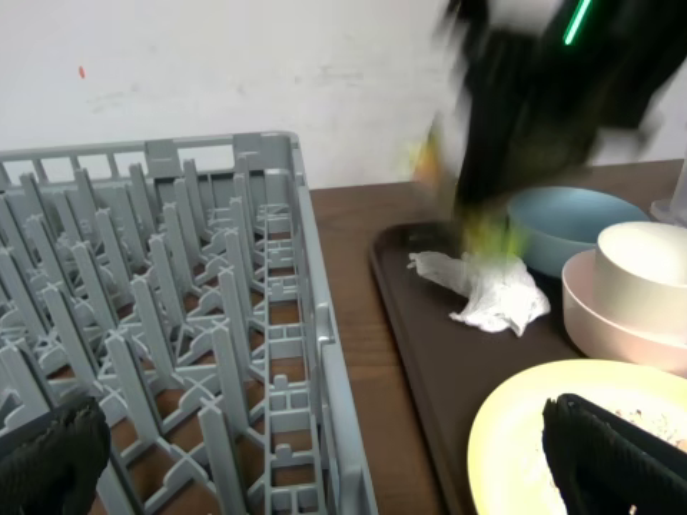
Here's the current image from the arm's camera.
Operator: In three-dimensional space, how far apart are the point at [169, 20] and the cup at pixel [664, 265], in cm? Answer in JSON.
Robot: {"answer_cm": 52.2}
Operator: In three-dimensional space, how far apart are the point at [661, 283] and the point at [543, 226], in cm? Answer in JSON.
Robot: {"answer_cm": 20.0}
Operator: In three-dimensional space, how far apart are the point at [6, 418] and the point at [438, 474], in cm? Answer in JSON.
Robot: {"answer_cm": 26.2}
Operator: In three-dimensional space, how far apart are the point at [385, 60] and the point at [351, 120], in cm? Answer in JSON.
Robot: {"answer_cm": 8.1}
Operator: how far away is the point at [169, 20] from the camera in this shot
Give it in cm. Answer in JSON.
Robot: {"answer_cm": 50.1}
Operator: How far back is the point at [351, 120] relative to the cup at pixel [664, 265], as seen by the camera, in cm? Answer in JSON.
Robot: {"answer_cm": 25.7}
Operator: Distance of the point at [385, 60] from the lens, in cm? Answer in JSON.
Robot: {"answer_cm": 55.9}
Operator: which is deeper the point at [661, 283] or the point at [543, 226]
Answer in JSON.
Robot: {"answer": "point at [543, 226]"}
